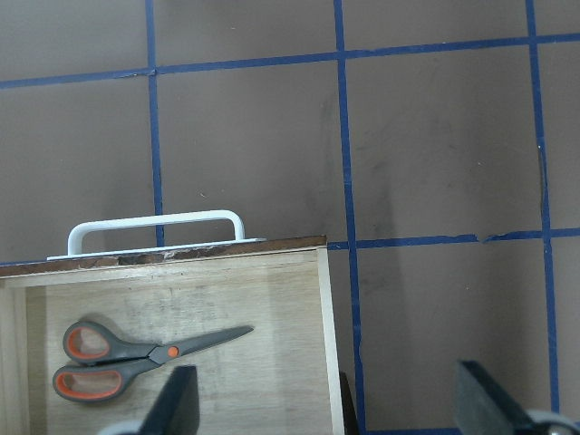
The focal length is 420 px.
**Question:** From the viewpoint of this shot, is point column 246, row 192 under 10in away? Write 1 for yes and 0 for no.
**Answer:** 0

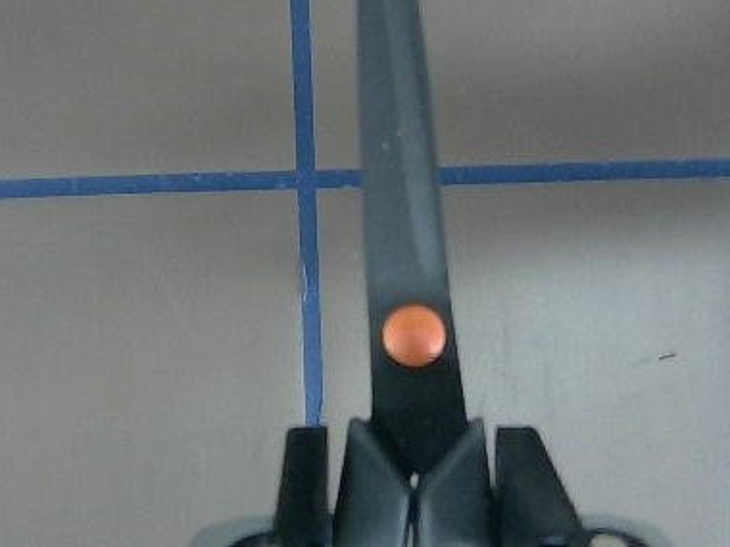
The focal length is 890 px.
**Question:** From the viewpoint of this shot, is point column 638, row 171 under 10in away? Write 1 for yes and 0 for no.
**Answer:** 0

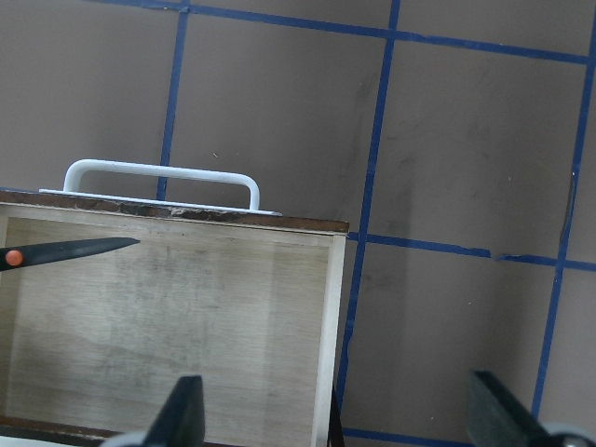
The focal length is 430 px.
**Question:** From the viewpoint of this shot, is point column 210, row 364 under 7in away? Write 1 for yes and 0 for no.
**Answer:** 0

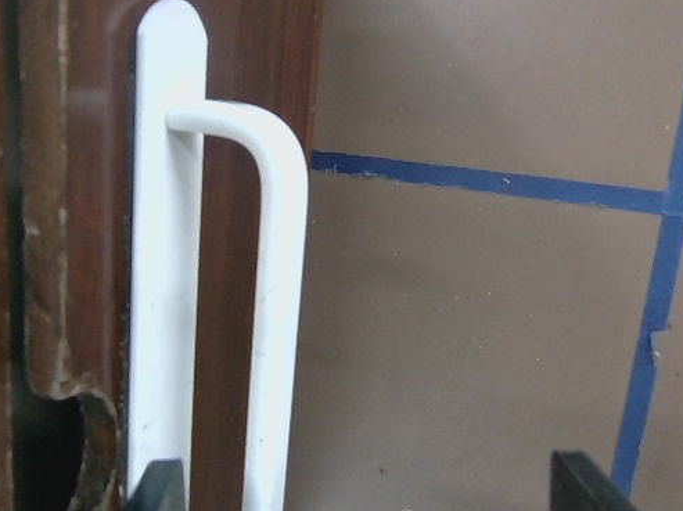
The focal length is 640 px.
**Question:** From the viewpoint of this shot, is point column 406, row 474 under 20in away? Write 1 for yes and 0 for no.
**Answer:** 1

